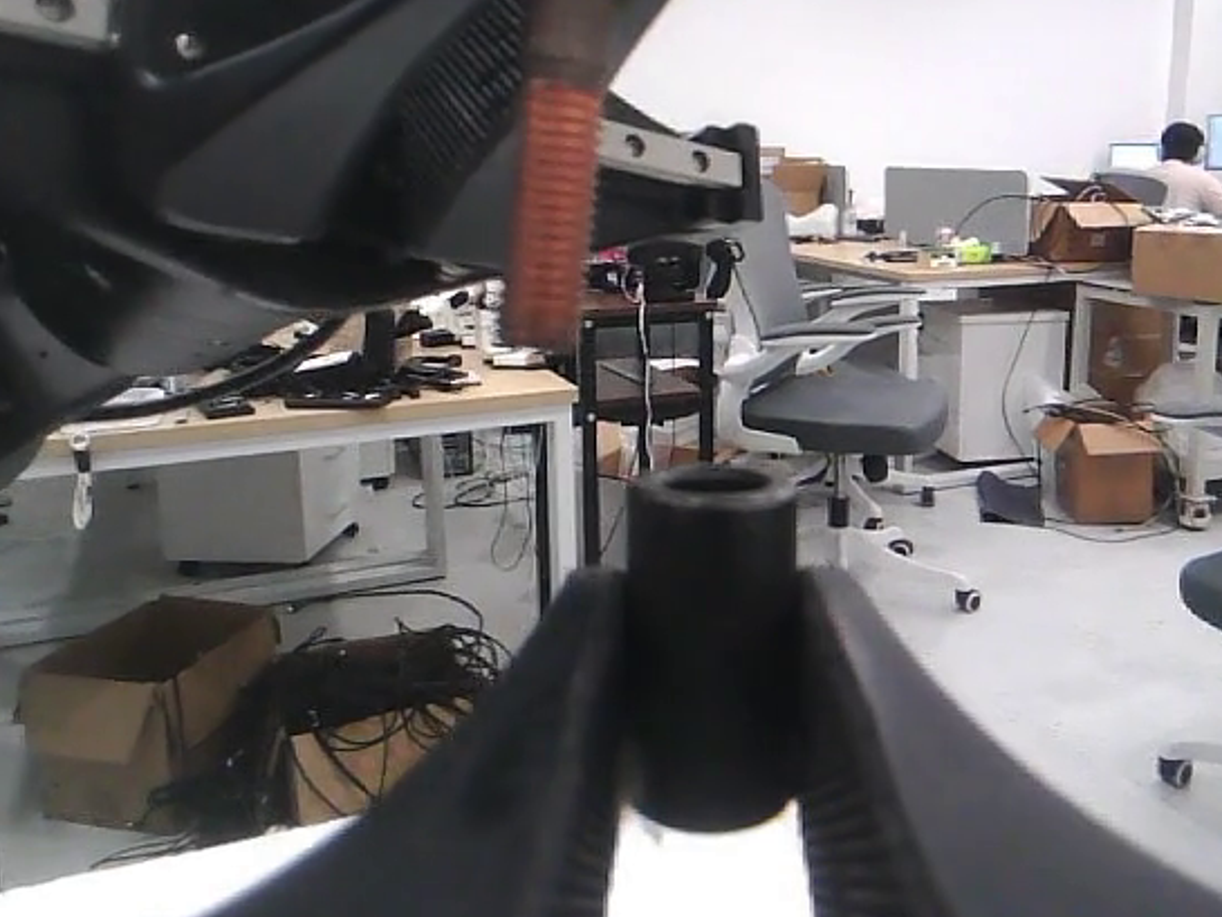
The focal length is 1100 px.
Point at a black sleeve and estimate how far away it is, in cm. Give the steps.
Pixel: (711, 521)
Edge pixels: (713, 465), (713, 832)
Apparent span = 832 - 465 = 367 px
Physical span ≈ 3.4 cm
Depth = focal length × physical span / apparent span = 1100 × 3.4 / 367 = 10.2 cm
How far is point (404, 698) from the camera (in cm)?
180.3
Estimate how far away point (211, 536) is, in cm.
276.6
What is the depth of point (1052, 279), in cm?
331.6
